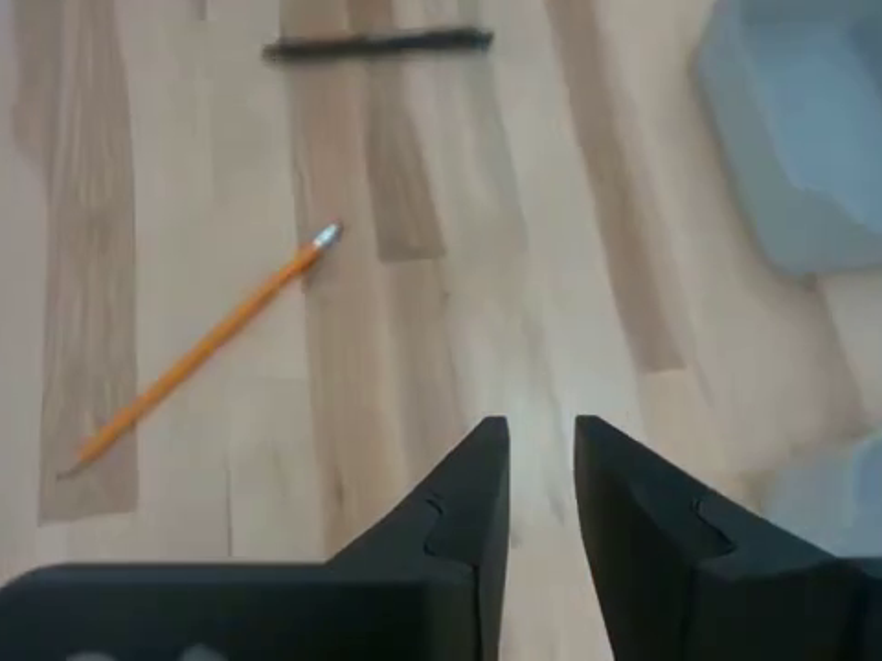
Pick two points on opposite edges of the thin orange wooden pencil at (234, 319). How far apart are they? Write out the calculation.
Actual span: about 18.8 cm
Edges: (62, 476), (338, 226)
Span in the image = sqrt((338 - 62)^2 + (476 - 226)^2) = 372 px
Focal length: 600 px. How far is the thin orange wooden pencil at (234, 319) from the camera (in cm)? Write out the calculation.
Distance = focal length * actual span / span in the image = 600 * 18.8 / 372 = 30.3 cm
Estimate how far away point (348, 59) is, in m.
0.375
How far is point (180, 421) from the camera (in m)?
0.303
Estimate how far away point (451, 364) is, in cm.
32.5
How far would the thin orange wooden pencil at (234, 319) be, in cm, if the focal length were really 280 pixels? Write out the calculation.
Distance = focal length * actual span / span in the image = 280 * 18.8 / 372 = 14.2 cm
